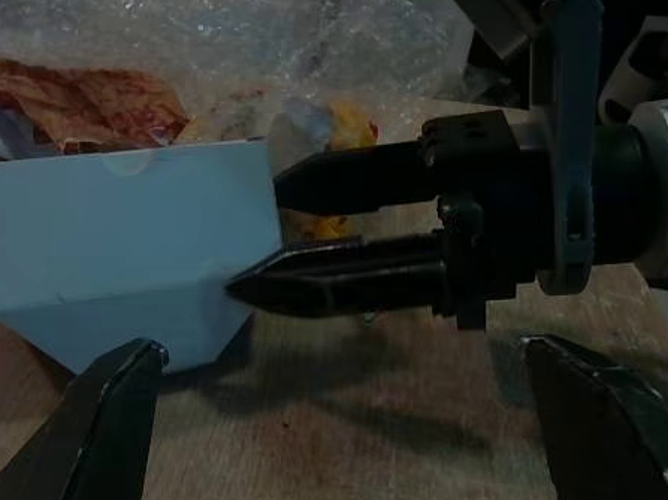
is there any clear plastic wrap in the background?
yes, there's crinkly clear plastic along the back.
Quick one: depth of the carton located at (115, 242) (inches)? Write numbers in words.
eight inches
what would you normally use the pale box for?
it's normally used for holding or packing things.
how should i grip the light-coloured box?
gently, so its sides don't get crushed
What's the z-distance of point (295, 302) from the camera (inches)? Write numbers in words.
eight inches
